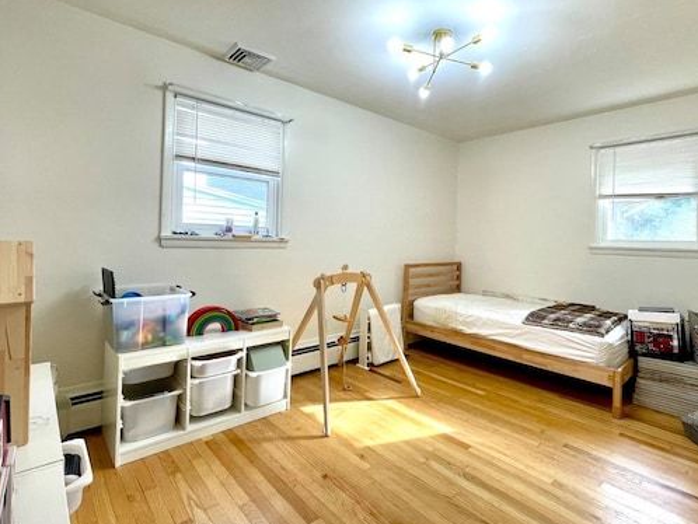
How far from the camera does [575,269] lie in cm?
344

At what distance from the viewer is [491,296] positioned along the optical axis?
4.08 meters

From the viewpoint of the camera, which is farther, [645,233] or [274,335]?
[645,233]

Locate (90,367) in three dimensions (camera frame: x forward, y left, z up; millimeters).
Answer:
(2306, 1547, -626)

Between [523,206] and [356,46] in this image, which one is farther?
[523,206]

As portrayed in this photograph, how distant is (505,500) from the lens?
1.71 metres

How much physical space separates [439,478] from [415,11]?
250 cm

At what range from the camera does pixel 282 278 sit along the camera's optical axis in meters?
3.06

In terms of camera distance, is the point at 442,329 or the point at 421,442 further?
the point at 442,329

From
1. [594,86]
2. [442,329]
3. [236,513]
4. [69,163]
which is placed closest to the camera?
[236,513]

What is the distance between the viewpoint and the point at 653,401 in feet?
8.42

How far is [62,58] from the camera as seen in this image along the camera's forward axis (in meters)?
2.07

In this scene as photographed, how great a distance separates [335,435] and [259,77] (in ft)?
8.65

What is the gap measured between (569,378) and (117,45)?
14.0 ft

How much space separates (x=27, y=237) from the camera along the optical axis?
81.1 inches

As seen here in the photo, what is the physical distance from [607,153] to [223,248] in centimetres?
355

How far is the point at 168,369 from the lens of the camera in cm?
240

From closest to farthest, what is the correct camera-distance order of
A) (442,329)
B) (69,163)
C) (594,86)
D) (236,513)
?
(236,513)
(69,163)
(594,86)
(442,329)

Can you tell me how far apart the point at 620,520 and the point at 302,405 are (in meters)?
1.89

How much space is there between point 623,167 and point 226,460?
154 inches

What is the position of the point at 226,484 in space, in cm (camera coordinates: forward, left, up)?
(187, 59, -108)

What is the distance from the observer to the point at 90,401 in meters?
2.31

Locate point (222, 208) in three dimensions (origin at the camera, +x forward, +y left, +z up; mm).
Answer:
(2760, 947, 422)
